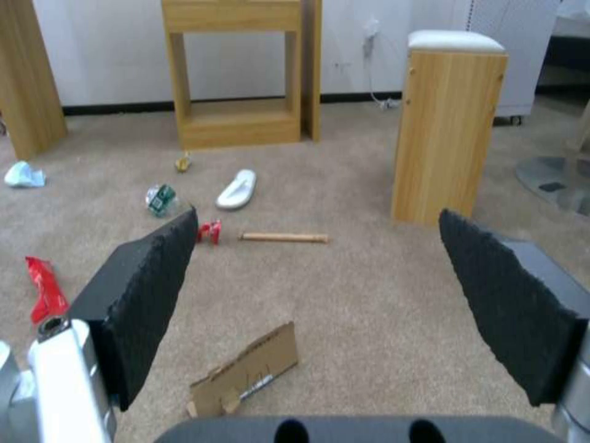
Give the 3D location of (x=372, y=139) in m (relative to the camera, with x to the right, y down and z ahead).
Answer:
(0.401, -0.314, 1.524)

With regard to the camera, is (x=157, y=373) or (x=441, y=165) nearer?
(x=157, y=373)

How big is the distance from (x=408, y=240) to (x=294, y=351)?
48.4 centimetres

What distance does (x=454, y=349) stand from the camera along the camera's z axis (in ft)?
1.980

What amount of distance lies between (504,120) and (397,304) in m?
1.550

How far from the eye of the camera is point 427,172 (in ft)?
2.881

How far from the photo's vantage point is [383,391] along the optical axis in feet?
1.765

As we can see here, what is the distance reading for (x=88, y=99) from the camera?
1839 millimetres

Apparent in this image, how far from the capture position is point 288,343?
56.0cm

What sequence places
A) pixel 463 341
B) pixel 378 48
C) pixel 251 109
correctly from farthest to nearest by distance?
pixel 378 48 → pixel 251 109 → pixel 463 341

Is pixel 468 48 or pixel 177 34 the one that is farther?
pixel 177 34

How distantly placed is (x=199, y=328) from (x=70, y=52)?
182.4cm

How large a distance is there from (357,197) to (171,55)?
92.3 cm

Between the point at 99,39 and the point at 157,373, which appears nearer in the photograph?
the point at 157,373

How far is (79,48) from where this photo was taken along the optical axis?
1.740m

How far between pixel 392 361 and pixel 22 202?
1.276 meters

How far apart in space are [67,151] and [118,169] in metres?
0.393

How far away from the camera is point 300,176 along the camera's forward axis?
1197mm

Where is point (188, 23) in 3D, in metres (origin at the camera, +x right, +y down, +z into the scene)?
(-0.446, -0.623, 1.234)

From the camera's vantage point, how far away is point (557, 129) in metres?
1.673

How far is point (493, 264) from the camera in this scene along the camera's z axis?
0.305 ft

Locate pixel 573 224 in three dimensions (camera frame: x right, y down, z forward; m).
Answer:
(0.903, 0.009, 0.945)

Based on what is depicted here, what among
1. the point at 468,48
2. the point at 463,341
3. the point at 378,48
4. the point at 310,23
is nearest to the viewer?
the point at 463,341
